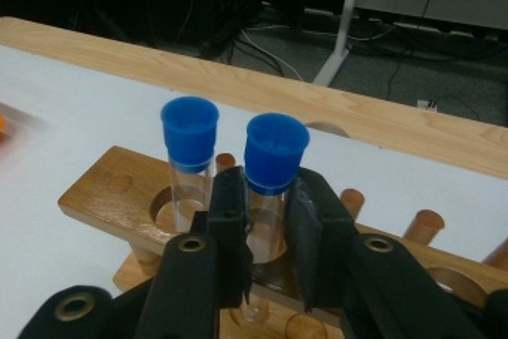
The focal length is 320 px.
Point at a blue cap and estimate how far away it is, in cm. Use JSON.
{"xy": [266, 177], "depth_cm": 7.9}
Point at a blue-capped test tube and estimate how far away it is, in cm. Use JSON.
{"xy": [189, 115], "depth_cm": 8.5}
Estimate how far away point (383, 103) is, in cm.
33.2
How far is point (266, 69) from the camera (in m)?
1.560
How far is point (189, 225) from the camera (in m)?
0.098
